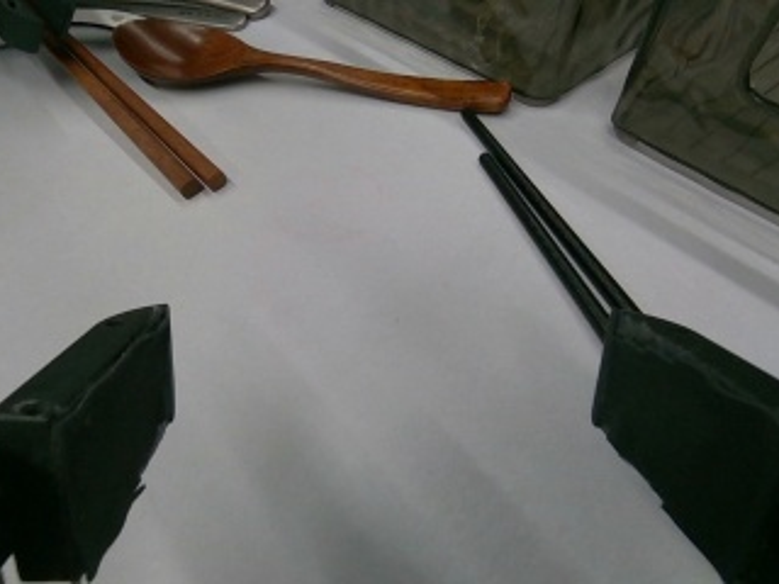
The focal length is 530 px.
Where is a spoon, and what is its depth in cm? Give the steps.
Position in the image: (178, 54)
Edges: (114, 45), (507, 101)
Apparent size = sqrt((507 - 114)**2 + (101 - 45)**2) = 397 px
Actual size ~ 17.8 cm
Depth = focal length * actual size / apparent size = 530 * 17.8 / 397 = 23.8 cm
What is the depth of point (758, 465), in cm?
6.1
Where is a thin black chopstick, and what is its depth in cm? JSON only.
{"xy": [604, 285], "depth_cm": 15.6}
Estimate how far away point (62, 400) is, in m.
0.06
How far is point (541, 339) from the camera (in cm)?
14.9
